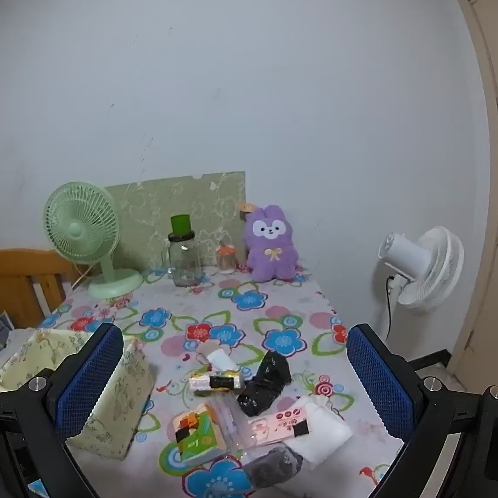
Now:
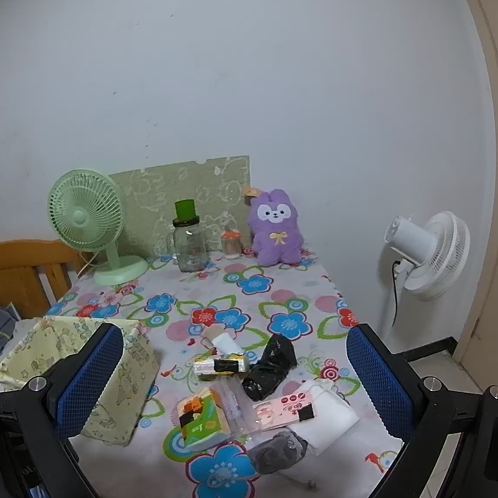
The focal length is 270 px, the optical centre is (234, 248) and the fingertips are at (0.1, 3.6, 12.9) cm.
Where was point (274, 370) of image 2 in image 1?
[269, 386]
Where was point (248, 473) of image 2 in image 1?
[244, 487]
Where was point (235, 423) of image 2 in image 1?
[230, 438]
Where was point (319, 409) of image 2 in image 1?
[314, 425]
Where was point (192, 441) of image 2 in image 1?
[188, 456]
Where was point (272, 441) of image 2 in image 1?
[268, 457]
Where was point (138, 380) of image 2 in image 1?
[134, 395]
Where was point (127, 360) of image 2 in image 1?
[123, 375]
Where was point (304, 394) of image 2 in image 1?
[298, 410]
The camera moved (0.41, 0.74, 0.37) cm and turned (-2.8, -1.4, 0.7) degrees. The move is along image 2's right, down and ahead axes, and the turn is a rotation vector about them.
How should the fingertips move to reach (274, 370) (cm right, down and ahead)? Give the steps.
In image 1: (269, 386)
Lens distortion: too large to triangulate
Depth by eye ≈ 33.9 cm
Right of the camera ≈ 5.4 cm
Down from the camera ≈ 16.6 cm
From the fingertips = (right, down, depth) − fingertips = (5.4, 16.6, 33.9) − (0.1, 3.6, 12.9) = (5.3, 13.0, 21.0) cm
Between the fingers? no
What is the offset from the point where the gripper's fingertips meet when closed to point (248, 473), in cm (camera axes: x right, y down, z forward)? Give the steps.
In image 1: (244, 487)
Lens distortion: too large to triangulate
Depth by eye ≈ 21.6 cm
Right of the camera ≈ 1.5 cm
Down from the camera ≈ 24.4 cm
From the fingertips = (right, down, depth) − fingertips = (1.5, 24.4, 21.6) − (0.1, 3.6, 12.9) = (1.4, 20.8, 8.7) cm
Between the fingers? no
